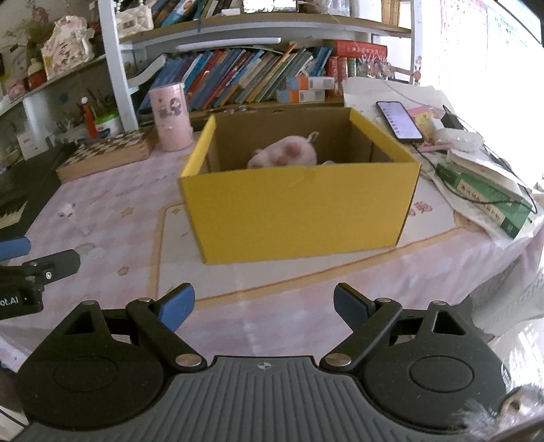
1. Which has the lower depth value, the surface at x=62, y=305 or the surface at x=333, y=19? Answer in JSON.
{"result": "surface at x=62, y=305"}
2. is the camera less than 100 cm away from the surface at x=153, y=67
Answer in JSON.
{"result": true}
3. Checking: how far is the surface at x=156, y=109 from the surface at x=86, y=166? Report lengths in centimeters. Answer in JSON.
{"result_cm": 23.5}
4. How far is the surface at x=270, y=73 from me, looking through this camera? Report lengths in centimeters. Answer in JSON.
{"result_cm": 67.9}
